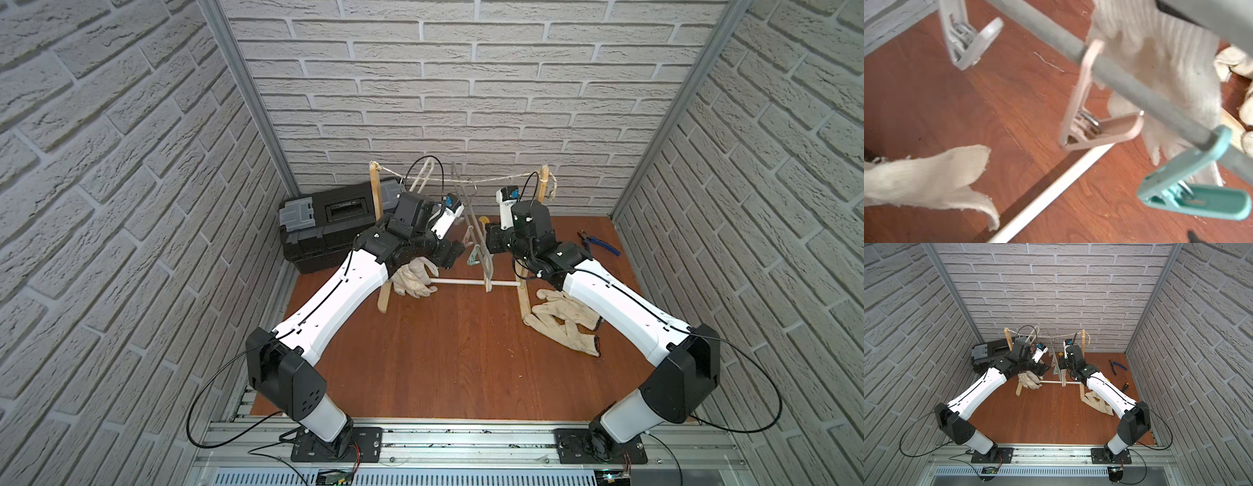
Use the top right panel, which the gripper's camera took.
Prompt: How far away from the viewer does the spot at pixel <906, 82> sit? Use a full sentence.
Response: The camera is separated from the spot at pixel <906, 82> by 43.4 cm.

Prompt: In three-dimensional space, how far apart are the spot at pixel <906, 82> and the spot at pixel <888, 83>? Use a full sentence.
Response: The distance of the spot at pixel <906, 82> from the spot at pixel <888, 83> is about 2.4 cm.

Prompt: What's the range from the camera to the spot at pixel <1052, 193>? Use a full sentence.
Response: The range from the camera to the spot at pixel <1052, 193> is 36.9 cm.

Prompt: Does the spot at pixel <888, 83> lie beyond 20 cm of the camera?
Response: Yes.

